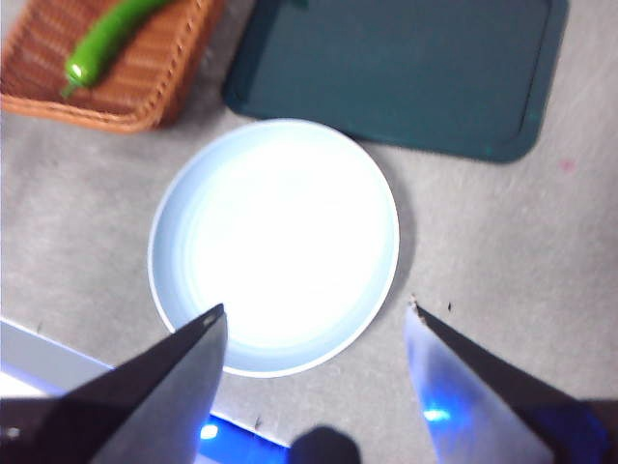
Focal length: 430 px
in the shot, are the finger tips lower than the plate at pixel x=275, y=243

Yes

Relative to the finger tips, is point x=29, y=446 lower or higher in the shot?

Lower

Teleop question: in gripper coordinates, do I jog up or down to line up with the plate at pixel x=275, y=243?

Down

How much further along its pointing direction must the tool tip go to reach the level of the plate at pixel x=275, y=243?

Approx. 221 mm

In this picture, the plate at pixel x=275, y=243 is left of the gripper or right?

Left

